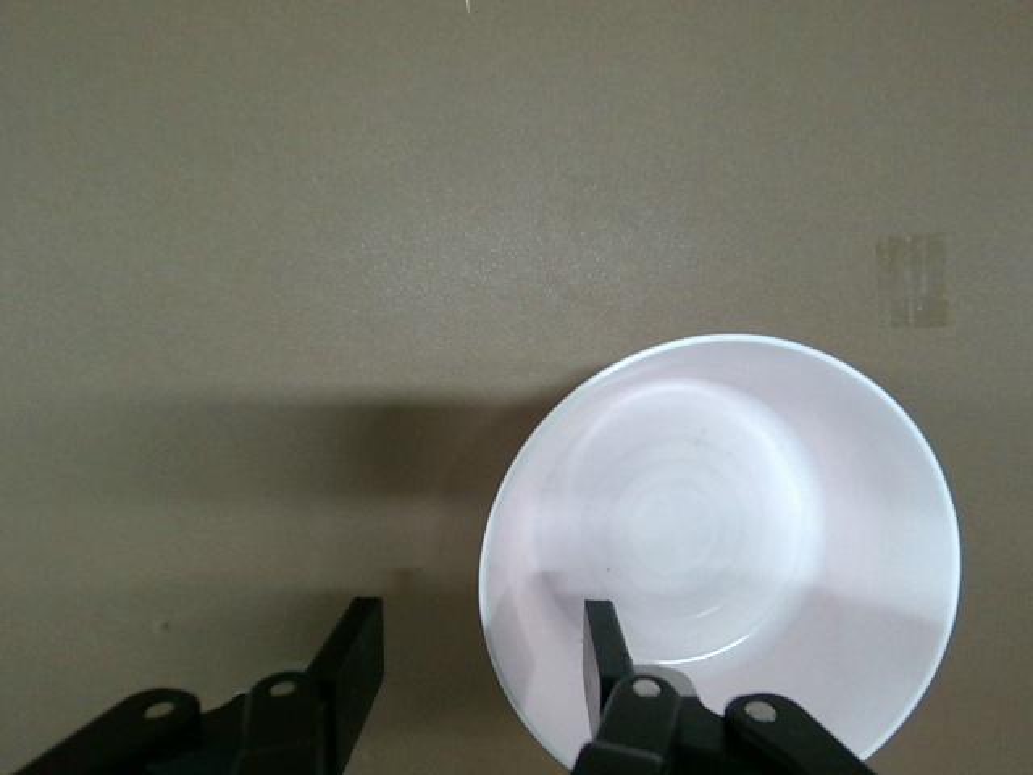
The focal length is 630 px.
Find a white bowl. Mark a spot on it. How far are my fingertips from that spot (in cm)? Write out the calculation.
Where the fingertips would meet: at (482, 631), depth ~ 16.4 cm
White bowl: at (730, 485), depth ~ 19.3 cm
Ahead = object depth - fingertip depth = 19.3 - 16.4 = 2.9 cm
Right of the fingertips ~ 7.5 cm
Down from the fingertips ~ -3.4 cm
Distance = sqrt(ahead**2 + right**2 + down**2) = sqrt(2.9**2 + 7.5**2 + (-3.4)**2) = 8.7 cm
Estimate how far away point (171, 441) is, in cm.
18.3
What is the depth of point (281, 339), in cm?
18.3
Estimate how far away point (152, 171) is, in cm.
17.7
